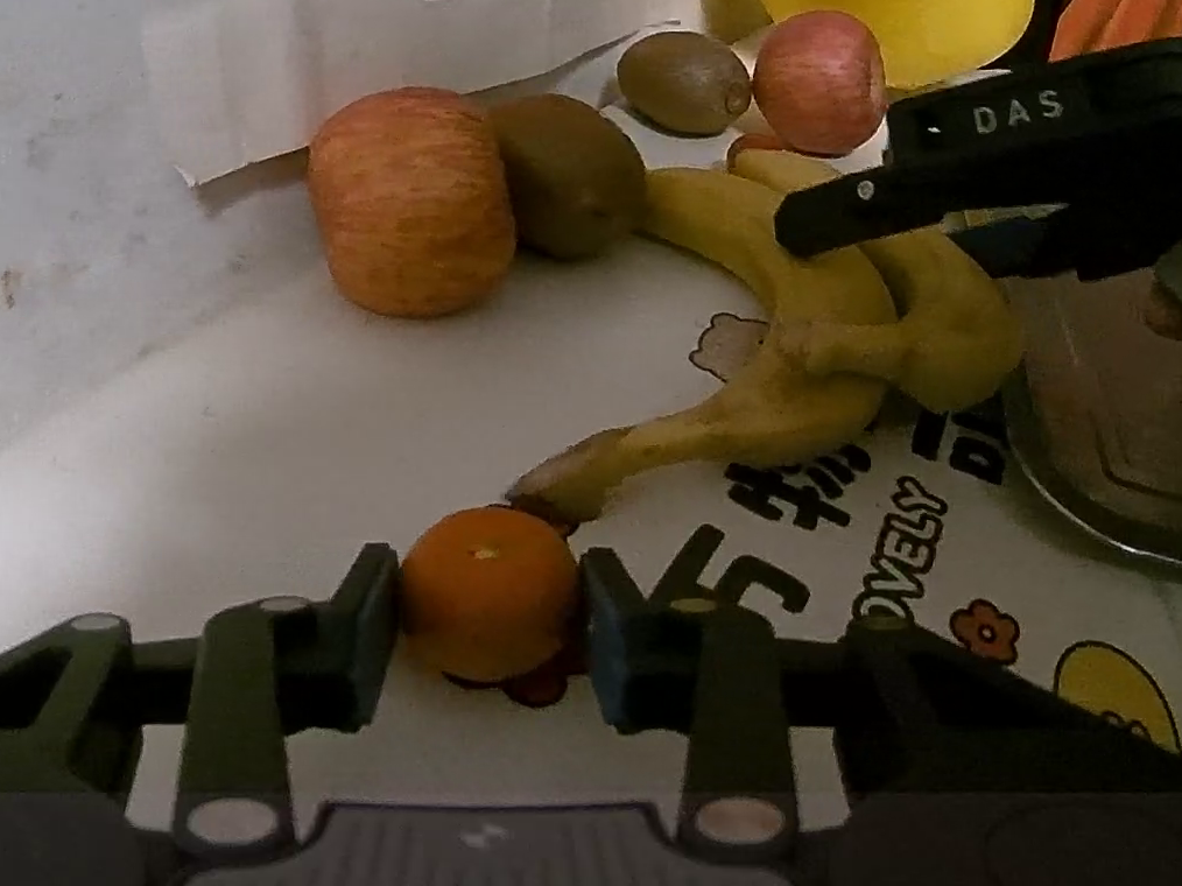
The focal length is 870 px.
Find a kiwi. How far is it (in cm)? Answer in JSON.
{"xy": [572, 164], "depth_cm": 26.2}
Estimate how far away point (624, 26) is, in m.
0.41
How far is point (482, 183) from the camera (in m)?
0.23
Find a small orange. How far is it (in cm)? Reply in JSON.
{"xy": [489, 581], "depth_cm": 13.5}
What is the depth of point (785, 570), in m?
0.18
